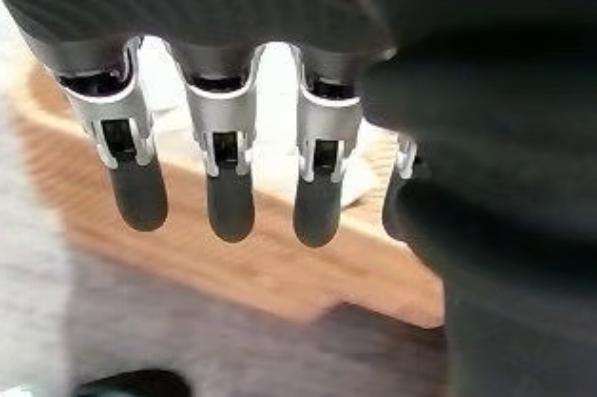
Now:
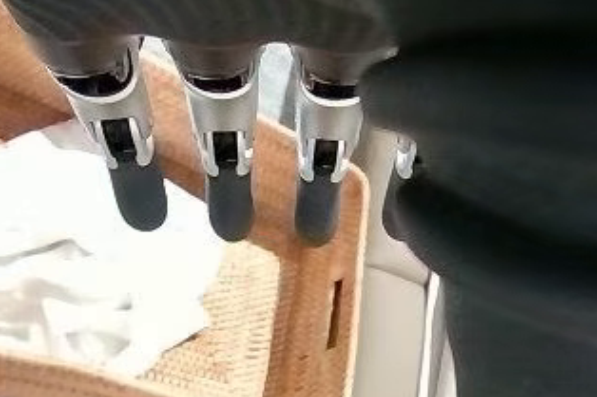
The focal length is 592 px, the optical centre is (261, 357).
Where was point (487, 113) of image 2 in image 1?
on the gripper
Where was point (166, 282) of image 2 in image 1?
hidden
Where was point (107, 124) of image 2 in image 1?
on the gripper
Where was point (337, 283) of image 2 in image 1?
hidden
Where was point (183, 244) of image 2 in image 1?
hidden
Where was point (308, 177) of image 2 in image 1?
on the gripper
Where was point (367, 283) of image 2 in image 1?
hidden
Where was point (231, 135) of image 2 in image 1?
on the gripper
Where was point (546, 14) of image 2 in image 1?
on the gripper
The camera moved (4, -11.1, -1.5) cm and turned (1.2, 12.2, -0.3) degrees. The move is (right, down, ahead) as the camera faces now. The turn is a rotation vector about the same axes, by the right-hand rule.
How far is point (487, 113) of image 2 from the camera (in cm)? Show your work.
Same point in image 1: it moves with the camera, so can't triangulate
Estimated depth ≈ 5.4 cm
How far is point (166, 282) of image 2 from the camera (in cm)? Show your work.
Same point in image 1: hidden, so can't triangulate
Estimated depth ≈ 56.5 cm
